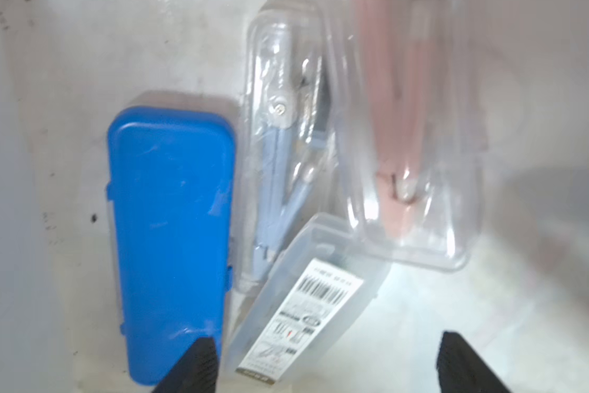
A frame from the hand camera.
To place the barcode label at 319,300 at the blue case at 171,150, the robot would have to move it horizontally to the left in the image.
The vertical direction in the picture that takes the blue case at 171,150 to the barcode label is down.
